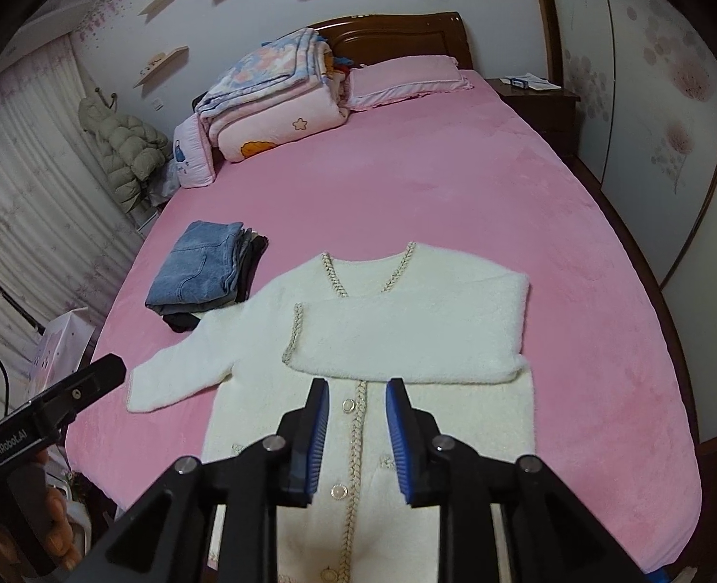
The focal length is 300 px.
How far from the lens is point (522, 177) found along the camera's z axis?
628 millimetres

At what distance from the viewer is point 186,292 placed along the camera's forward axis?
59.9cm

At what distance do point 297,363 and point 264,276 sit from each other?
0.281 meters

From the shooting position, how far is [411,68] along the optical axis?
1.156 meters

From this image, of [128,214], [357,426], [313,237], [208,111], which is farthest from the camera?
[128,214]

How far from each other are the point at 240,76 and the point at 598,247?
147.9cm

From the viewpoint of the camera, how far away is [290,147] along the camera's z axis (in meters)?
1.172

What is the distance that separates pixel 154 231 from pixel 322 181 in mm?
955

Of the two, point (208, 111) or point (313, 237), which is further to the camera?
point (208, 111)

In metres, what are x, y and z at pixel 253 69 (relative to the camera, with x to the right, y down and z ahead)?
(-0.467, -1.015, 0.984)

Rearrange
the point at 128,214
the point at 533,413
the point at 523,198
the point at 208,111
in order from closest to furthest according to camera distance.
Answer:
the point at 533,413, the point at 523,198, the point at 208,111, the point at 128,214

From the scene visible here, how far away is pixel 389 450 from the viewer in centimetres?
35.4

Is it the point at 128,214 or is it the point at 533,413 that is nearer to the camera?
the point at 533,413

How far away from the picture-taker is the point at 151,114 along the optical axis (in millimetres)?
1566

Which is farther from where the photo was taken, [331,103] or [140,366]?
[331,103]

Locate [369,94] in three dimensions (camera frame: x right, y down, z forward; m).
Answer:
(0.057, -0.966, 1.200)

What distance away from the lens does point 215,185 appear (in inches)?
47.90

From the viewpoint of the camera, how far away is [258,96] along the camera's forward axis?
1.020m

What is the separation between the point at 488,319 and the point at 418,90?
123.2cm

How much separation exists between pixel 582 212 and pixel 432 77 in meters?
1.056

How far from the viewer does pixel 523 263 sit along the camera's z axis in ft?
1.580

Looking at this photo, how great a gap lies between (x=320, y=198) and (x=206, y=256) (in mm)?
362

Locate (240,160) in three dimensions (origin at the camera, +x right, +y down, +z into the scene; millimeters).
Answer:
(-583, -662, 1278)
